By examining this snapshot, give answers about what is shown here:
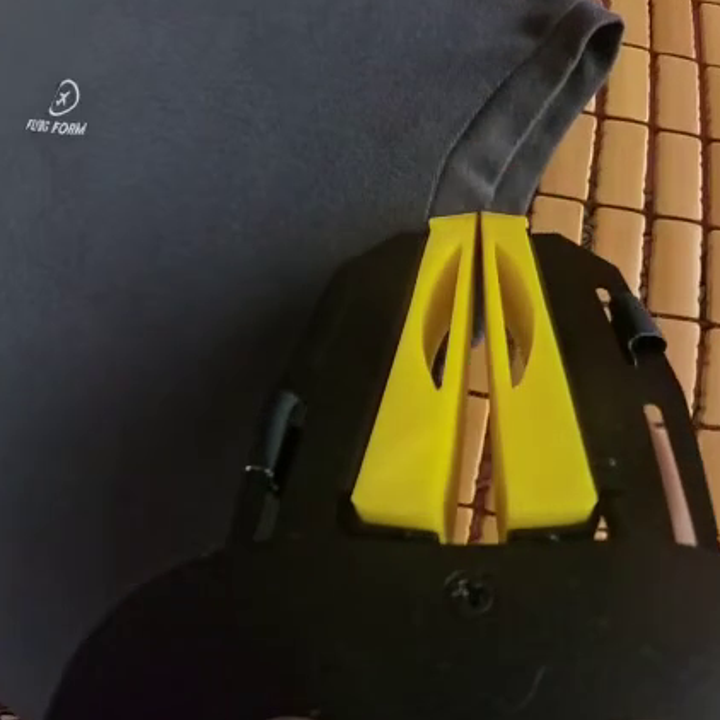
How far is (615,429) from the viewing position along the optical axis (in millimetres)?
66

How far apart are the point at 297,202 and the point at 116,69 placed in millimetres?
164

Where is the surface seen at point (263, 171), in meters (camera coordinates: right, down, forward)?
(-0.045, -0.079, 0.199)

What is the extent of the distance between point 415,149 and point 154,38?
18.4cm

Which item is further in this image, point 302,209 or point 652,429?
point 302,209

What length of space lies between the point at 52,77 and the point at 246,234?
214 mm

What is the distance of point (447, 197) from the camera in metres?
0.172

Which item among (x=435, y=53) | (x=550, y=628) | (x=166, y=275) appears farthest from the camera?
(x=166, y=275)

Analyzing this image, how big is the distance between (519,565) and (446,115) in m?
0.172

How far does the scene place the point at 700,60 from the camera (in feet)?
0.464

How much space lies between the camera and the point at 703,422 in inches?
5.62

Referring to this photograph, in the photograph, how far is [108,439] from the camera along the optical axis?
0.218m

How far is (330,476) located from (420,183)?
0.137 metres

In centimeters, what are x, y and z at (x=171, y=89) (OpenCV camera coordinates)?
(-10.7, -13.2, 22.2)

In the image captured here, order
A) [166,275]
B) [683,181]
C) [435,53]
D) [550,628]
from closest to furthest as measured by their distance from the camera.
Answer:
1. [550,628]
2. [683,181]
3. [435,53]
4. [166,275]

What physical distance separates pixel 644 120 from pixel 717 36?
0.064 m

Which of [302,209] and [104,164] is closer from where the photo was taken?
[302,209]

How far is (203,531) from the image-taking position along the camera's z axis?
7.88 inches

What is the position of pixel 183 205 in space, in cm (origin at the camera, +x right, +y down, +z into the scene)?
(-8.4, -6.6, 21.2)

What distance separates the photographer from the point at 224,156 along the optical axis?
207mm

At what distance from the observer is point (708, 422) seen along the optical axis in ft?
0.466

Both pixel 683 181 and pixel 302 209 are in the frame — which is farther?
pixel 302 209

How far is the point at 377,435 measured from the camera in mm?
75
